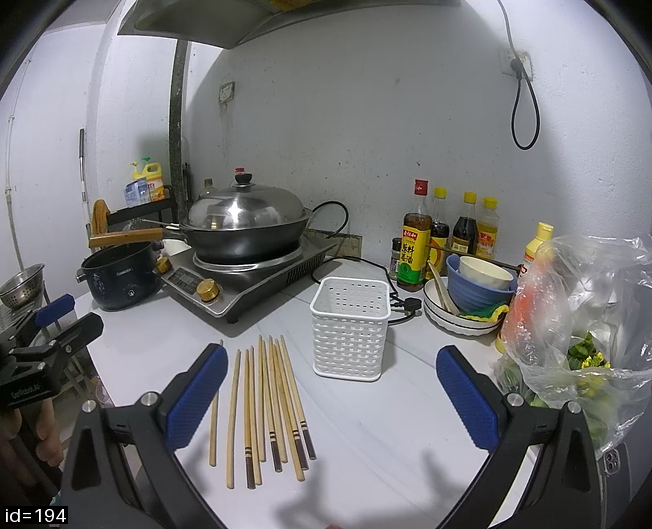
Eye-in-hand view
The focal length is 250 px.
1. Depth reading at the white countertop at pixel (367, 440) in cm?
24.8 centimeters.
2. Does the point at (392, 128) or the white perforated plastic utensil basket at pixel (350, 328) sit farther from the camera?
The point at (392, 128).
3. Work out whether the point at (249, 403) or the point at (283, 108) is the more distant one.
The point at (283, 108).
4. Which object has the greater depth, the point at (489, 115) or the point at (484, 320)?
The point at (489, 115).
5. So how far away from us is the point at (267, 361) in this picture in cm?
36.8 centimeters.
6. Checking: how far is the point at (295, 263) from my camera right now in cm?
53.4 centimeters.
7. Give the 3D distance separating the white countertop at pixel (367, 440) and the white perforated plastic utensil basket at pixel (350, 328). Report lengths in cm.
14.4 centimeters.
